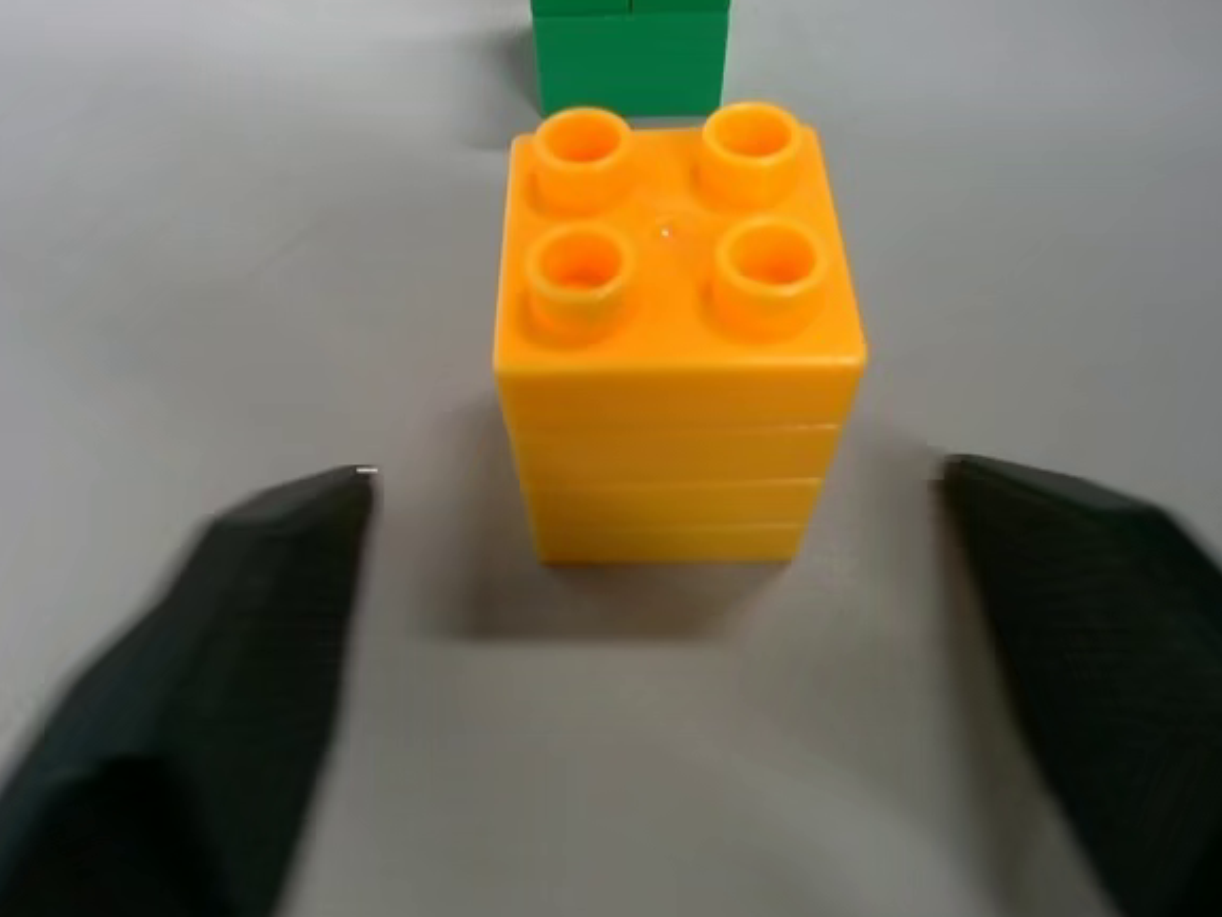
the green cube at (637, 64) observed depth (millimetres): 131
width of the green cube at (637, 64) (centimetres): 1.6
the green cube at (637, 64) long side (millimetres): 29
